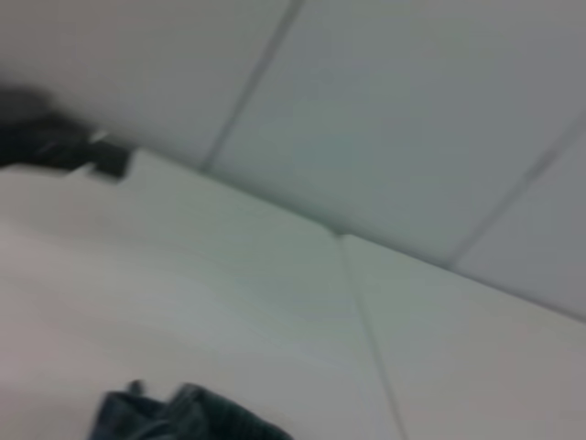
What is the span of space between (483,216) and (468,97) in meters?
0.174

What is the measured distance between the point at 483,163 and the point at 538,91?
98 mm

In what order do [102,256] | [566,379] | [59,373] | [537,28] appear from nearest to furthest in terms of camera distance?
[59,373], [102,256], [537,28], [566,379]

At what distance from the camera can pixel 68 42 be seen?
20.79 inches

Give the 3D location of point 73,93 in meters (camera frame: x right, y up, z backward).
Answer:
(-0.225, 0.129, -0.560)

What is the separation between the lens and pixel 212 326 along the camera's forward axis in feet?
1.482

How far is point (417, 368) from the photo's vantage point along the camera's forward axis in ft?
1.807

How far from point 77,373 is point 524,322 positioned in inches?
23.34

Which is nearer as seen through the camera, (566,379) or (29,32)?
(29,32)

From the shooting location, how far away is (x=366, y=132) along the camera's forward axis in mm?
609

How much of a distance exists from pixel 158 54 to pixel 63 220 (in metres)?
0.188

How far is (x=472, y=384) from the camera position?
1.892ft

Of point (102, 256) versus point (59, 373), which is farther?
point (102, 256)

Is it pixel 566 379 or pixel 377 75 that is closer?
pixel 377 75

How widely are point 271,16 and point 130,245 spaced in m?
0.246

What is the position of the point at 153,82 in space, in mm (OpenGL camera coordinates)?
(-145, 139, -556)

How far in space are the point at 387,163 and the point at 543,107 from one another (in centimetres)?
17.5

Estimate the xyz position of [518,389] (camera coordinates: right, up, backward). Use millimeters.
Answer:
(240, -183, -613)

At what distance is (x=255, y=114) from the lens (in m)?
0.586

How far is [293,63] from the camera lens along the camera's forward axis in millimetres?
552

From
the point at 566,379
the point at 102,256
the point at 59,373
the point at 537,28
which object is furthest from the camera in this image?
the point at 566,379

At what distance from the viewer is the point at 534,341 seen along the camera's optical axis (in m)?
0.720

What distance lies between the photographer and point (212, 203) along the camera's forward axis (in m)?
0.592
